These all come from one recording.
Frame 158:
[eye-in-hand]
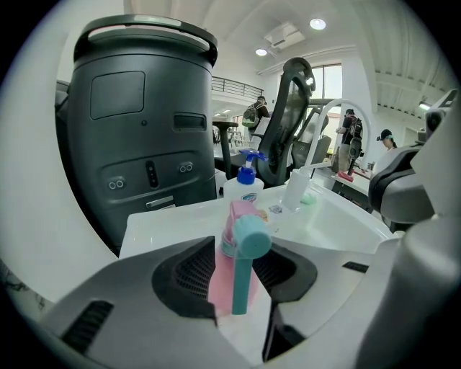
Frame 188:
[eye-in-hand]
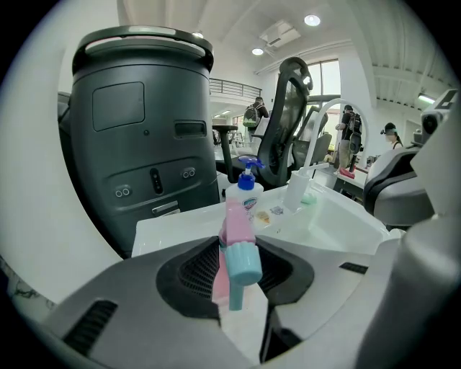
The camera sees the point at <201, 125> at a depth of 37cm.
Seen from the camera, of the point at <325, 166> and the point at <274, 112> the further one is the point at <274, 112>.
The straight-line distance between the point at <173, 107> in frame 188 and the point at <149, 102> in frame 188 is 8cm.
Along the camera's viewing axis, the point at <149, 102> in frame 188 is 22cm out.
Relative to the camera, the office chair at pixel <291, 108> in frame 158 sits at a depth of 47cm.
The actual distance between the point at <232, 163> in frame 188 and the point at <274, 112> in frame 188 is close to 41cm.
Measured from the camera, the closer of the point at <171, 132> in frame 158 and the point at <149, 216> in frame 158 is the point at <149, 216> in frame 158.
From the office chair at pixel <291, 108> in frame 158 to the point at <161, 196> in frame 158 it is 74cm.
